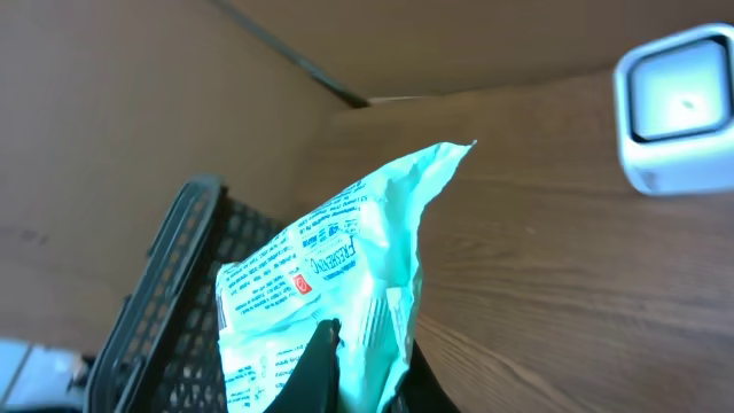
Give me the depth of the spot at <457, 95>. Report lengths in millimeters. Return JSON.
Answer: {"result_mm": 659}
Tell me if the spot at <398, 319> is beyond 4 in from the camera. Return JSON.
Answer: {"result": false}
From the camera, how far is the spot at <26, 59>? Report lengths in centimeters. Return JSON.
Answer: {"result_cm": 66.5}
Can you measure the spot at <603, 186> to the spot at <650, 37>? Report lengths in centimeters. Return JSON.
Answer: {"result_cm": 16.9}
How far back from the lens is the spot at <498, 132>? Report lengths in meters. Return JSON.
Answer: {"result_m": 0.552}
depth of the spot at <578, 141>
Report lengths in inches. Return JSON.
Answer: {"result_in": 17.7}
